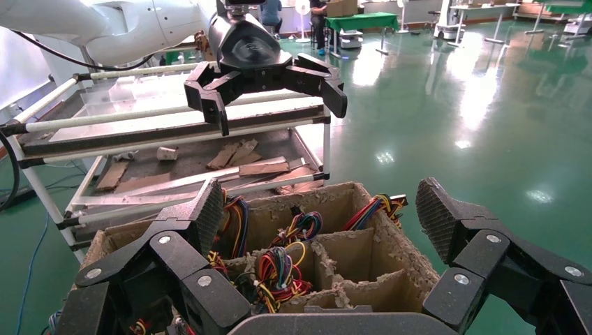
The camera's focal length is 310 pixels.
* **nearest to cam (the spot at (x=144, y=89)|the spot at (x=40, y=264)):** spot at (x=144, y=89)
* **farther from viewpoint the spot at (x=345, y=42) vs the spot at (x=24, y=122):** spot at (x=345, y=42)
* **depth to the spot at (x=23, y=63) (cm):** 298
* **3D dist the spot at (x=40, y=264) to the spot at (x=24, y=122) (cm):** 97
